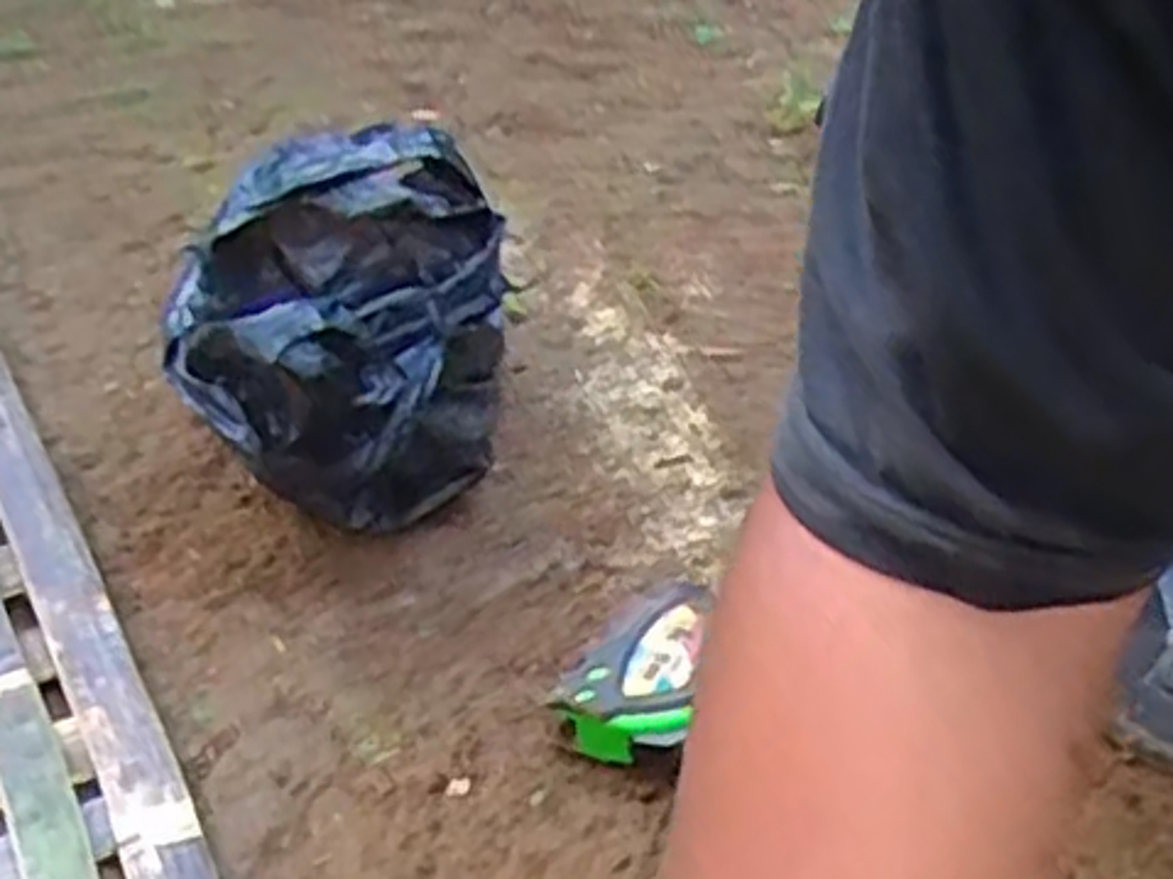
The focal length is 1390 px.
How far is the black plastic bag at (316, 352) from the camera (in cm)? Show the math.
Opposite edges: (368, 124), (368, 533)
True span ≈ 19.0 cm
Span in the image = 533 - 124 = 409 px
Depth = focal length * true span / span in the image = 1390 * 19.0 / 409 = 64.6 cm
